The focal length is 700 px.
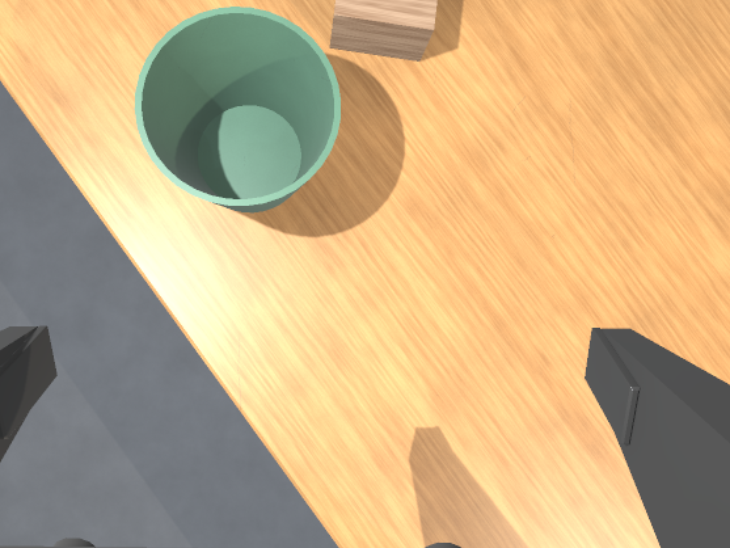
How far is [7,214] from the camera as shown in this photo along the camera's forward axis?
1126 millimetres

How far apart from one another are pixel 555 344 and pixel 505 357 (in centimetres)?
3.0

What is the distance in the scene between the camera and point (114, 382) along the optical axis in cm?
111.7

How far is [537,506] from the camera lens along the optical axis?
0.40 m

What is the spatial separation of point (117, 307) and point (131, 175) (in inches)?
31.31

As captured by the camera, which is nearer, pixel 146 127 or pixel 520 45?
pixel 146 127

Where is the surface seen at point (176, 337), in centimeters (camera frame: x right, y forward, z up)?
(-30.8, 113.4, -10.4)

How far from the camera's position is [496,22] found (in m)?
0.42

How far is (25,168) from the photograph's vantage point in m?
1.14

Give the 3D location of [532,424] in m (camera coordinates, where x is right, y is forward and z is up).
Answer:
(0.095, 0.399, -0.085)

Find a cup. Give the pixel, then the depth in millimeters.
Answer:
(237, 108), 396 millimeters

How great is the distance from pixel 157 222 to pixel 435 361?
174mm

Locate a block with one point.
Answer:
(385, 12)

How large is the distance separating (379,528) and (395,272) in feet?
0.47

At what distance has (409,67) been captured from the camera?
16.29 inches

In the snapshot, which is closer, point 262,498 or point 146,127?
point 146,127

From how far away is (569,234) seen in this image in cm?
41.3

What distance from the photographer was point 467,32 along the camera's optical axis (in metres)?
0.42

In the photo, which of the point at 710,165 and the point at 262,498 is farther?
the point at 262,498
